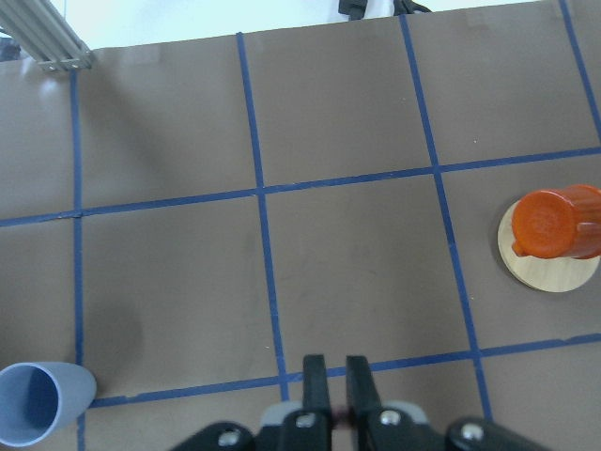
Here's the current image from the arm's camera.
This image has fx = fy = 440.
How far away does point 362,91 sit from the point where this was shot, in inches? 24.0
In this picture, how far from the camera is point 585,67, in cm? 61.8
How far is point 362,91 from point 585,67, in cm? 32.2
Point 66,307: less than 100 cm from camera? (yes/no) yes
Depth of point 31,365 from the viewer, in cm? 45.9
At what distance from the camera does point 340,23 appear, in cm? 63.3
